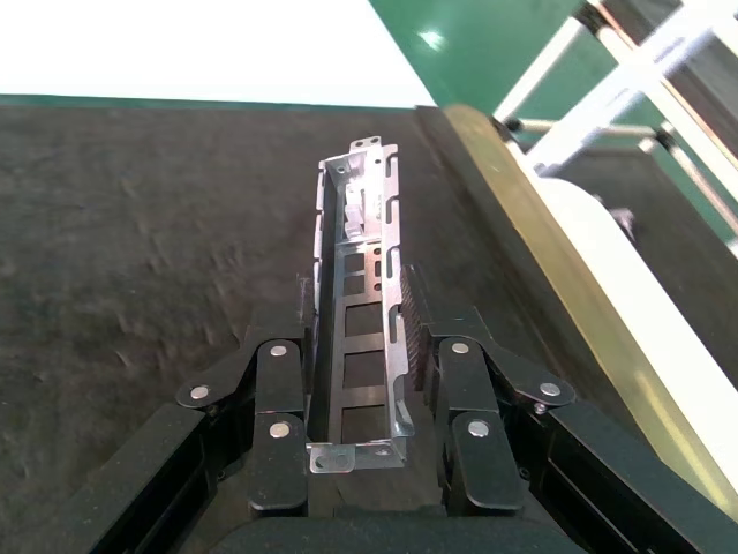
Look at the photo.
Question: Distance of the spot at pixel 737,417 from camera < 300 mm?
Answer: Nope.

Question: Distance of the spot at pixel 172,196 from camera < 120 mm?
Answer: Nope.

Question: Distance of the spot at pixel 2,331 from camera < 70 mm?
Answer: Nope.

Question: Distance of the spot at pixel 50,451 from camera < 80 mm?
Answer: Nope.

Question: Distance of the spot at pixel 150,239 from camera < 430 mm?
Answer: Yep.

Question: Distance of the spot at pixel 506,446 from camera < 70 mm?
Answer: Nope.

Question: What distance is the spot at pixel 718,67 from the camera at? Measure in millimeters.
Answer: 807

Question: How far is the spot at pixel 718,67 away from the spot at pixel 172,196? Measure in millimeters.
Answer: 895

